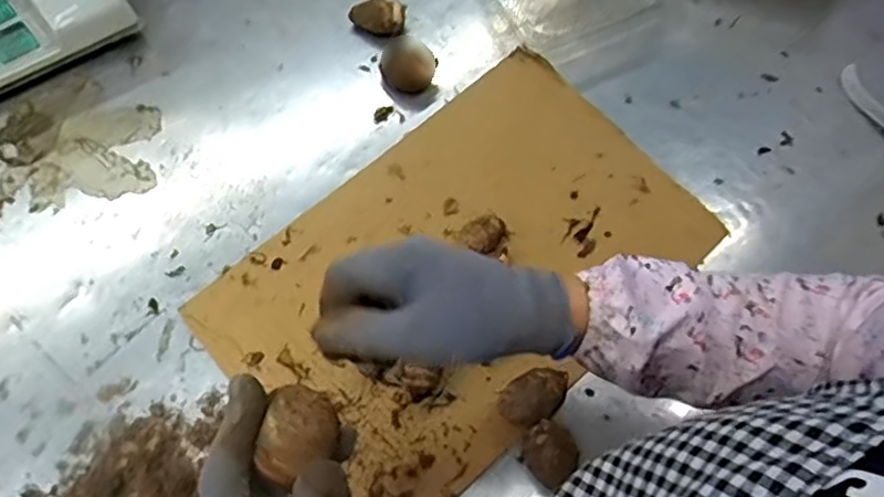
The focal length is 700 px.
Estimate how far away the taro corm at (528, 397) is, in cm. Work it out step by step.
Endpoints: (498, 411), (568, 374)
True span ~ 6.3 cm
Apparent span = sqrt((568 - 498)**2 + (411 - 374)**2) = 79 px
Depth = focal length * true span / apparent span = 700 * 6.3 / 79 = 55.8 cm
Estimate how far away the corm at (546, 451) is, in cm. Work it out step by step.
Endpoints: (527, 430), (571, 474)
True span ~ 4.8 cm
Apparent span = sqrt((571 - 527)**2 + (474 - 430)**2) = 62 px
Depth = focal length * true span / apparent span = 700 * 4.8 / 62 = 54.2 cm
